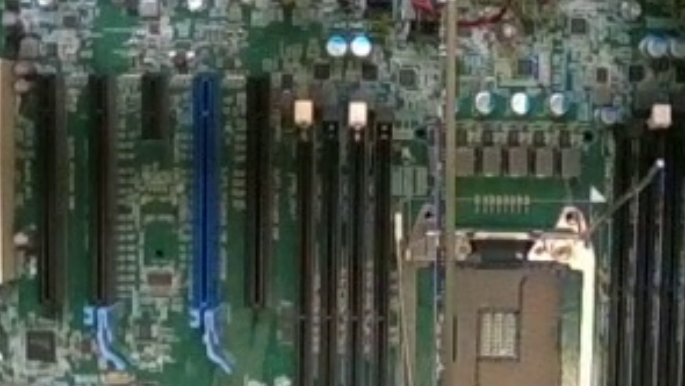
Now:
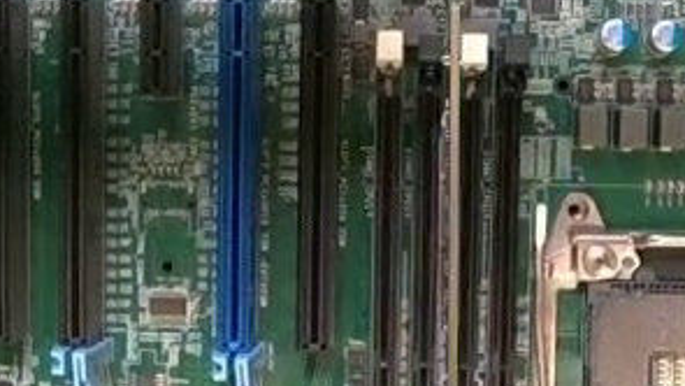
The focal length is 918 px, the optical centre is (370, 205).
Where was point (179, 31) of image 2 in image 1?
[167, 98]
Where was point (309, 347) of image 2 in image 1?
[254, 306]
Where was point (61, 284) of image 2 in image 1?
[88, 265]
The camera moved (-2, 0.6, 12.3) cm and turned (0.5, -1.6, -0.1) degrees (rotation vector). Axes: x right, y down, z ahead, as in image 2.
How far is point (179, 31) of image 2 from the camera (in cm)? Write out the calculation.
In image 1: (167, 98)
Lens distortion: small
Without the rotation = (167, 98) rotated by (-0.5, 1.6, 0.1) degrees = (194, 106)
Parallax in y = 106 - 31 = 75 px
Pixels from centre = 106 - 205 = -99 px
Depth = (focal length * move down - pixels from centre * move ahead) / parallax = (918 * 0.6 - (-99) * 12.3) / 75 = (550.8 - (-1217.7)) / 75 = 1768.5 / 75 = 23.6 cm
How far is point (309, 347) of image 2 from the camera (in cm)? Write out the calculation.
In image 1: (254, 306)
Lens distortion: small
Without the rotation = (254, 306) rotated by (-0.5, 1.6, 0.1) degrees = (280, 314)
Parallax in y = 314 - 347 = -33 px
Pixels from centre = 314 - 205 = 109 px
Depth = (focal length * move down - pixels from centre * move ahead) / parallax = (918 * 0.6 - 109 * 12.3) / (-33) = (550.8 - 1340.7) / (-33) = -789.9 / (-33) = 23.9 cm
